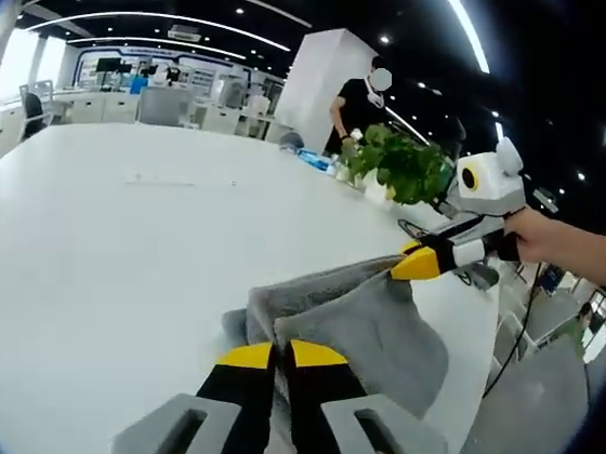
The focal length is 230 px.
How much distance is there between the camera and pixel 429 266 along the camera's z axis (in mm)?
192

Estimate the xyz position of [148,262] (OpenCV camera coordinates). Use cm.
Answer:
(-16.5, 3.6, 20.4)

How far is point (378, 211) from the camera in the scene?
2.394 feet

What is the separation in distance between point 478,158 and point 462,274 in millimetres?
531

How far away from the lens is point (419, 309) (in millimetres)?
326

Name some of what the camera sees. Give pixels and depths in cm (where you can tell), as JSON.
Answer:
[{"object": "white table", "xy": [115, 256], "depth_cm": 18.6}, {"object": "potted green plant", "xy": [396, 168], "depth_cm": 67.8}, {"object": "towel", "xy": [355, 323]}]

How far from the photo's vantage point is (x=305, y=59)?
10.043ft

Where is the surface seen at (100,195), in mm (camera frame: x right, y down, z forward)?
(-317, -56, 254)

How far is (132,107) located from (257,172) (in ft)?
7.159

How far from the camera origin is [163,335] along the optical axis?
147mm

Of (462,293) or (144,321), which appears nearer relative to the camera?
(144,321)

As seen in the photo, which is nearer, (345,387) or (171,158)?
(345,387)

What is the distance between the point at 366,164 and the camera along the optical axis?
0.723m

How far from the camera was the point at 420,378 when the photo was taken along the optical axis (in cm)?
18.3

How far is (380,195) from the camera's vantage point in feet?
2.526

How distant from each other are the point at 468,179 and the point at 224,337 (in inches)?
11.45

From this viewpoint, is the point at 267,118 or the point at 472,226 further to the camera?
the point at 267,118

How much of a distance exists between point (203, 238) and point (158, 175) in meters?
0.217
